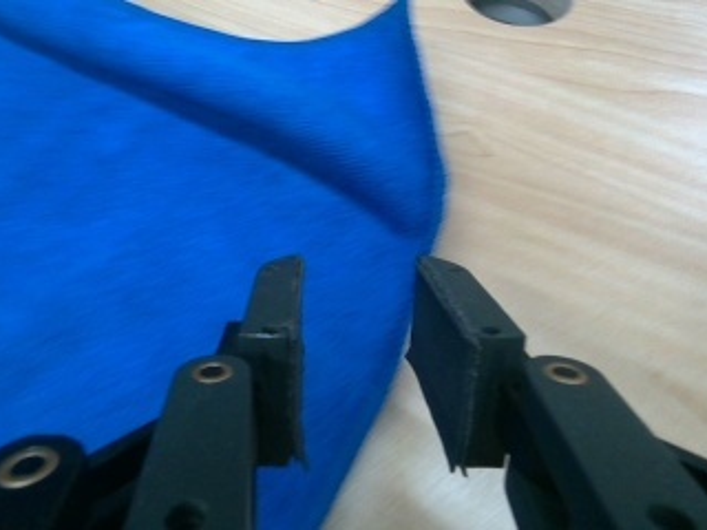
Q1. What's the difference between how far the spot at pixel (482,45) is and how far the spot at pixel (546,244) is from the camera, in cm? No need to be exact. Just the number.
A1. 5

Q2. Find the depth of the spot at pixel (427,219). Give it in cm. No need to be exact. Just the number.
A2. 16

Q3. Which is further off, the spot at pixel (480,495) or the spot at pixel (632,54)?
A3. spot at pixel (632,54)

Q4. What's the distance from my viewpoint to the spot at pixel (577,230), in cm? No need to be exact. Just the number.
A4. 17

